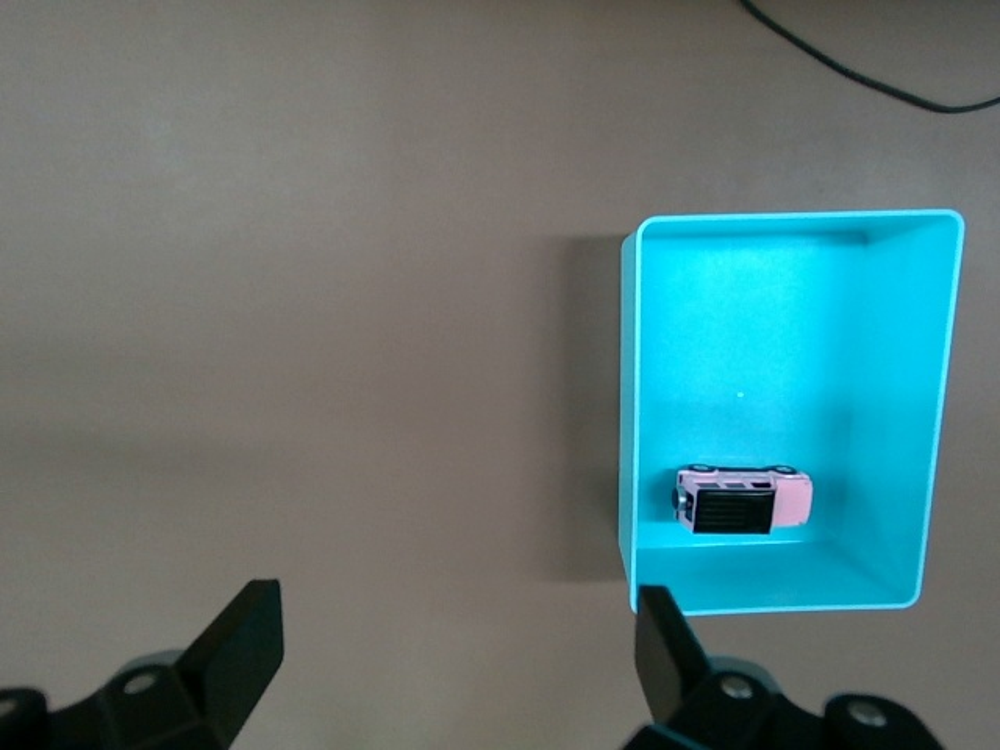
### Tell me how to nudge the arm so it's aiming right at the turquoise bin at column 633, row 405.
A. 11cm right; 0cm up
B. 11cm left; 0cm up
A. 11cm right; 0cm up

### how much do we shift the wrist sideways to center the fingers on the pink jeep toy at column 744, row 500
A. 22cm right
B. 22cm left
A. 22cm right

### How far must the jaws travel forward to reach the level of the pink jeep toy at column 744, row 500?
A. 35cm
B. 70cm
A. 35cm

